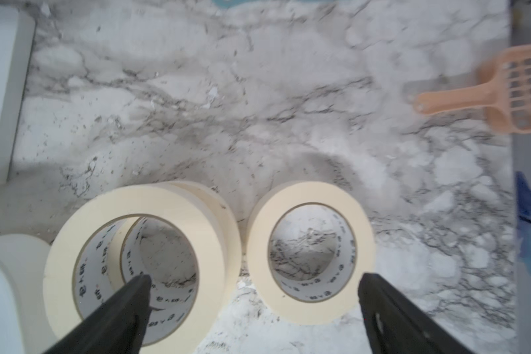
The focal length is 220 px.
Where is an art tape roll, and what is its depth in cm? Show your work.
Pixel: (311, 301)
Edge pixels: (246, 253), (375, 253)
Size in the image = 375 − 246 = 129 px
Physical size ≈ 11.2 cm
Depth = focal length × physical size / size in the image = 220 × 11.2 / 129 = 19.1 cm
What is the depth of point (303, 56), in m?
0.236
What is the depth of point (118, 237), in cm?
17.7
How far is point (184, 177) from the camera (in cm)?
21.8
